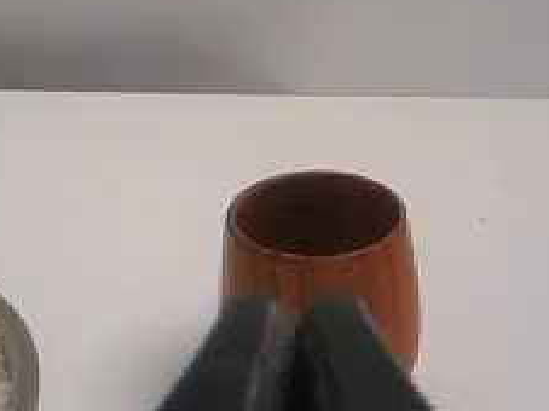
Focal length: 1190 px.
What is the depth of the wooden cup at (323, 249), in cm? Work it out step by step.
Actual span ≈ 7.1 cm
Edges: (227, 211), (416, 286)
Span in pixels = sqrt((416 - 227)^2 + (286 - 211)^2) = 203 px
Depth = focal length * actual span / span in pixels = 1190 * 7.1 / 203 = 41.6 cm
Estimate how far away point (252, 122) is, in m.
0.69
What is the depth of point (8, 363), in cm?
41.9
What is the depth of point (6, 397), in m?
0.40
